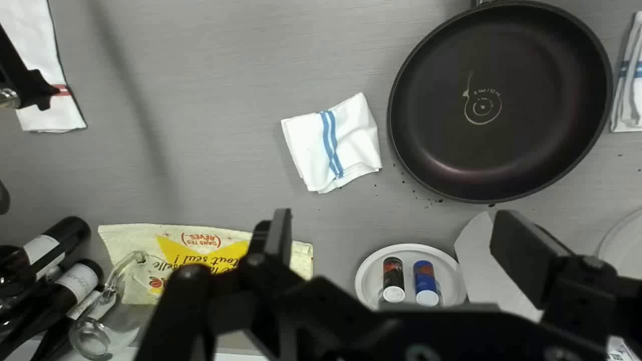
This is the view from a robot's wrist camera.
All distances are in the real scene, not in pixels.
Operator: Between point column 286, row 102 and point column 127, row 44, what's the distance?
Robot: About 31.4 cm
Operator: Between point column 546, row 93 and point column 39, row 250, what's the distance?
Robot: About 103.1 cm
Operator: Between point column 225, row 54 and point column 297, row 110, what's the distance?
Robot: About 15.9 cm
